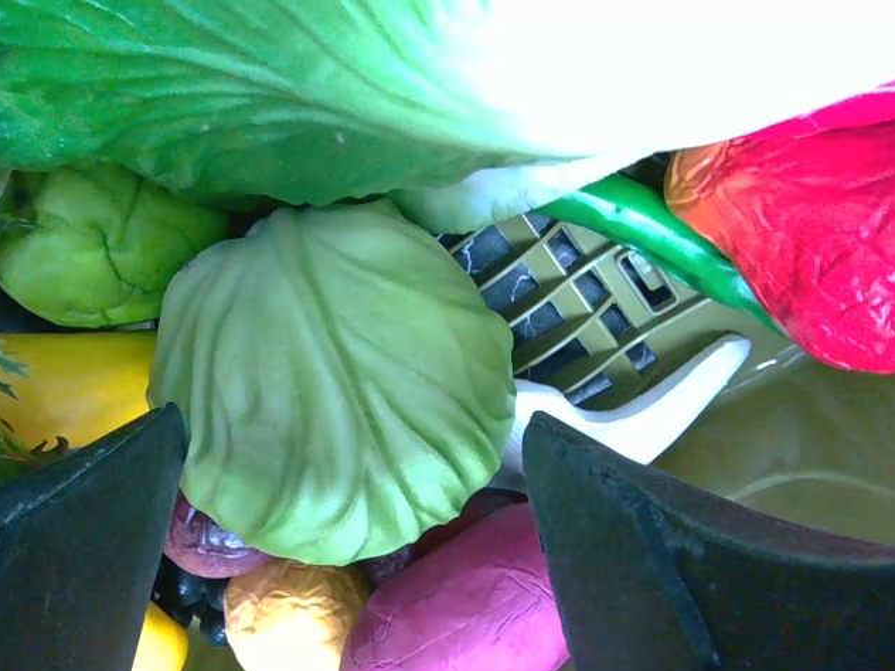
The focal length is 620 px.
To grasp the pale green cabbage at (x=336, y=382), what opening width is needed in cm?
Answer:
7.9 centimetres.
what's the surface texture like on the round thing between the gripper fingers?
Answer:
It has raised, leaf-like veins and ridges fanning out across a matte surface.
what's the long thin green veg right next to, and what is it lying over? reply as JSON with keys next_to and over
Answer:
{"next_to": "red wrinkled item", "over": "basket with lattice openings"}
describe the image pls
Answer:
A dark two-finger gripper is positioned around a round light green cabbage in an olive plastic basket full of colorful, fake-looking fruit and vegetables.
